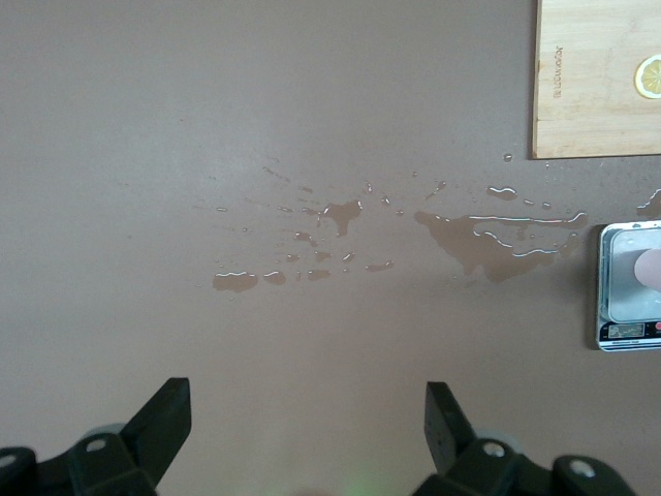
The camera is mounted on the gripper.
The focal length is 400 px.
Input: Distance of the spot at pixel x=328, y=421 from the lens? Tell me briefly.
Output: About 0.680 meters.
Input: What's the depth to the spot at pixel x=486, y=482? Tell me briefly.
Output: It's roughly 0.091 meters from the lens.
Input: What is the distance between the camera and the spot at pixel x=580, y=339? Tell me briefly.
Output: I'd say 0.648 meters.
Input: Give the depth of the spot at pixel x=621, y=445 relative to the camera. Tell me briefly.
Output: 0.679 meters from the camera.
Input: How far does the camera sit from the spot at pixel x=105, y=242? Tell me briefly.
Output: Looks like 0.632 meters.
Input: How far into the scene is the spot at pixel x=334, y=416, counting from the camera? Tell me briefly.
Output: Roughly 0.679 meters from the viewpoint.
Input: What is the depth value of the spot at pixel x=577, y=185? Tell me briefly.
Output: About 0.605 meters.
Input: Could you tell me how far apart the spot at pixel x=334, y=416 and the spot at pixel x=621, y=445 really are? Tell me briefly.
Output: 0.493 meters or so.
